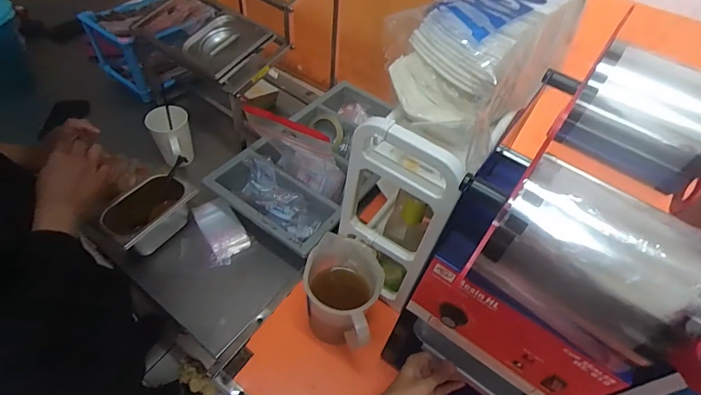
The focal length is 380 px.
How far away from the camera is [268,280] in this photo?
2.580ft

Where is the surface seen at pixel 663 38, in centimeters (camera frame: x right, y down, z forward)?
(95.4, -48.3, 116.8)

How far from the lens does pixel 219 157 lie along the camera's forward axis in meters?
1.039

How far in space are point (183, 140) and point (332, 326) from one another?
0.562 m

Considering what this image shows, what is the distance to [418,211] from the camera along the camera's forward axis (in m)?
0.591

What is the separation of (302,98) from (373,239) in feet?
2.500

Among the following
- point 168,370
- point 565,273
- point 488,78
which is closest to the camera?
point 565,273

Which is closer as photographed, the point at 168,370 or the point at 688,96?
the point at 688,96

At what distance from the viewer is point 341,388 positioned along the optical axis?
619mm

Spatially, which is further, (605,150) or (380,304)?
(380,304)

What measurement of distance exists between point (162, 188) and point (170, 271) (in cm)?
18.7

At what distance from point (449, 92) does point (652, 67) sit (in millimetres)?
203

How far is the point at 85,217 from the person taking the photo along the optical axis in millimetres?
693

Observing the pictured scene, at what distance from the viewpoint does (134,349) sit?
1211mm

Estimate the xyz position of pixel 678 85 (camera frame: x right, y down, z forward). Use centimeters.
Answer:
(31.0, -10.6, 36.2)

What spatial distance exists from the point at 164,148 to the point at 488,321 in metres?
0.790

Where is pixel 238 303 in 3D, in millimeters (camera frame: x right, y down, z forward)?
(-229, 218, 785)

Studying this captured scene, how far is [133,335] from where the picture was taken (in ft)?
3.882

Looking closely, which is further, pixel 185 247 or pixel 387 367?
pixel 185 247

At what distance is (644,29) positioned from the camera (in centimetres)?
117.8

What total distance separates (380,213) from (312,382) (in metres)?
0.347

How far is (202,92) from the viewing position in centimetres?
113.6

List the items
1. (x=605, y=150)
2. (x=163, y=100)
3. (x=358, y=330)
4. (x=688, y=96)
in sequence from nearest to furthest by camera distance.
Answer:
1. (x=688, y=96)
2. (x=605, y=150)
3. (x=358, y=330)
4. (x=163, y=100)
